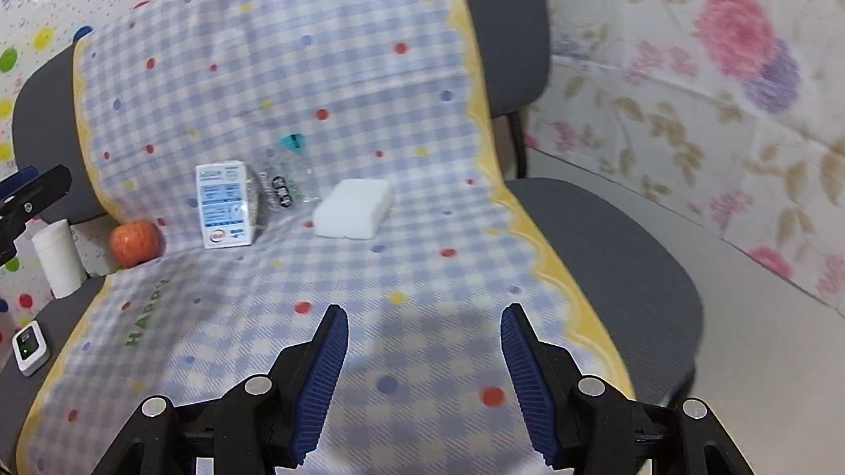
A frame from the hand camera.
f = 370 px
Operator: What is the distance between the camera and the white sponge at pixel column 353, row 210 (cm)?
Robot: 39.9
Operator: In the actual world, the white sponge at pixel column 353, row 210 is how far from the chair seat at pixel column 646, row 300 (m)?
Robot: 0.306
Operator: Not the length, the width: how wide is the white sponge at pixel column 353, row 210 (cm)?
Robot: 8.3
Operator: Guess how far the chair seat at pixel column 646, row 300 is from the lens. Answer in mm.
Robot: 267
